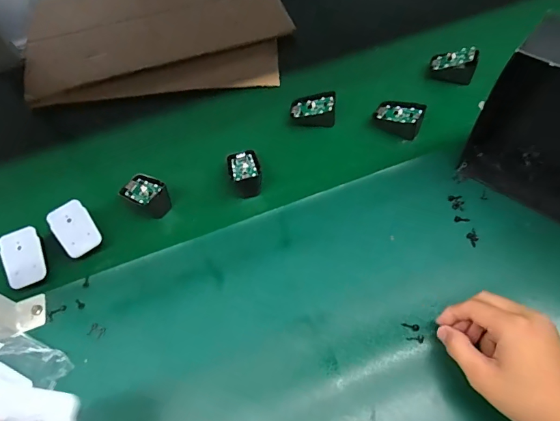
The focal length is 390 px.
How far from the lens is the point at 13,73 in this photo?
751mm

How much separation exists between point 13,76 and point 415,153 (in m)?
0.755

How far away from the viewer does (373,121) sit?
0.586 metres

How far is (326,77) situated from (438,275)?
375 millimetres

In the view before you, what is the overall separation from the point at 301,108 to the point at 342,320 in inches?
12.53

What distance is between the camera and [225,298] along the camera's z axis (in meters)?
0.451

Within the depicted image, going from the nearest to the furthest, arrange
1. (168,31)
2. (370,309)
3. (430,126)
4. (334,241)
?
(370,309) → (334,241) → (430,126) → (168,31)

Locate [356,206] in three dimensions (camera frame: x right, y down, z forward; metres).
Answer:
(0.097, -0.006, 0.500)

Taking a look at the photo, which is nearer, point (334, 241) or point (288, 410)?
point (288, 410)

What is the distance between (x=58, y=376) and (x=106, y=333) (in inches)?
2.34

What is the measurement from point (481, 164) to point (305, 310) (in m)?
0.310

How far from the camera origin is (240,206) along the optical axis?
0.554 meters

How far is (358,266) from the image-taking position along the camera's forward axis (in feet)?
1.515

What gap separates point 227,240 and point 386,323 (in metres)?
0.209

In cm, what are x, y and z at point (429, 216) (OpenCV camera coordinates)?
(18.5, 0.7, 48.3)

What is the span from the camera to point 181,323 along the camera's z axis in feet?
1.438

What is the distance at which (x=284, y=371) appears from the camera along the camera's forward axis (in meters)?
0.408

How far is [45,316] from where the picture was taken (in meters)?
0.453

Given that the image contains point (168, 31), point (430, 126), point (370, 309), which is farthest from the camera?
point (168, 31)

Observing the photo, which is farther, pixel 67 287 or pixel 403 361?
pixel 67 287

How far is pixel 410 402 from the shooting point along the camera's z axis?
1.223 feet

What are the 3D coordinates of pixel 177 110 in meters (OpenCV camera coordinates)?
(-0.168, -0.165, 0.643)

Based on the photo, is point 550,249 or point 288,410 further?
point 550,249
